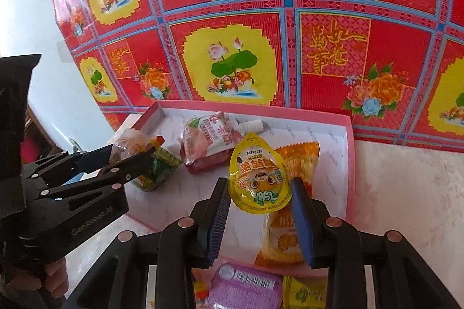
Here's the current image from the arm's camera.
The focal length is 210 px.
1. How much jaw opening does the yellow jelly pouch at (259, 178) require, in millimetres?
Roughly 33 millimetres
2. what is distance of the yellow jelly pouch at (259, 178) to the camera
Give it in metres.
Roughly 0.107 metres
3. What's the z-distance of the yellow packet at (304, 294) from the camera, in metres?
Roughly 0.112 metres
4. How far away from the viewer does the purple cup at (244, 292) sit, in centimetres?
Roughly 11.8 centimetres
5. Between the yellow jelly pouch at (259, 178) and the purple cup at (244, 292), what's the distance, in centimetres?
Roughly 9.7 centimetres
